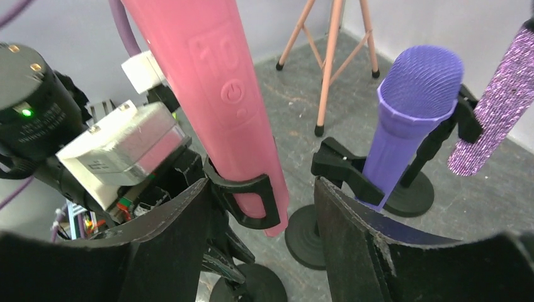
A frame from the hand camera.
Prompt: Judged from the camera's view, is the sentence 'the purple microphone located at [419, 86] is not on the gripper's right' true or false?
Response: False

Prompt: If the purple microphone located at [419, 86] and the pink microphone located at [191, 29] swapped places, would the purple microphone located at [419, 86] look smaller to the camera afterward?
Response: No

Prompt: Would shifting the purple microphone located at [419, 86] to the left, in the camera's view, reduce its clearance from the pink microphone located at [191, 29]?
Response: Yes

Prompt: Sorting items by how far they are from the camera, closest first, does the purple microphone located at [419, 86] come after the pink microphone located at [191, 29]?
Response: Yes

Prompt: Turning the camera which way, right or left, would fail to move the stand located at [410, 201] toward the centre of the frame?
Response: Left

